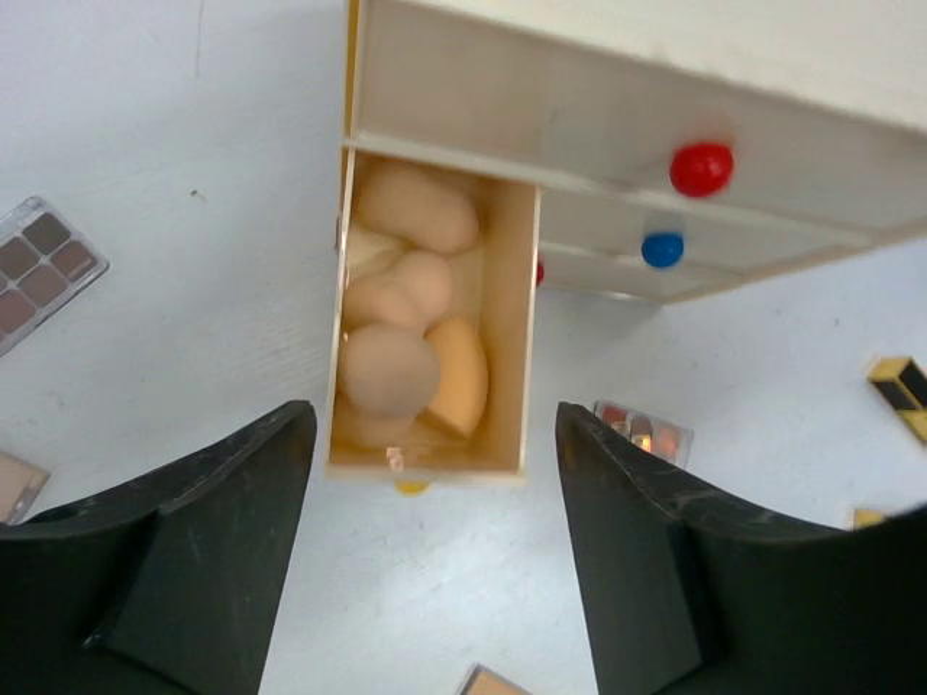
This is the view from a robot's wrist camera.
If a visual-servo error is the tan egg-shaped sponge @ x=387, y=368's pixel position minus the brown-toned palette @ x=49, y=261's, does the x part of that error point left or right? right
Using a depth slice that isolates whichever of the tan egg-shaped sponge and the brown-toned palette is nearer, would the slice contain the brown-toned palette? no
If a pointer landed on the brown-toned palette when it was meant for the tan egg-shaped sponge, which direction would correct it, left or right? right
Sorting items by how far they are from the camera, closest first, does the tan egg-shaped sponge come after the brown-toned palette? no
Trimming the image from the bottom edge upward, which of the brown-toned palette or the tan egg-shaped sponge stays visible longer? the brown-toned palette
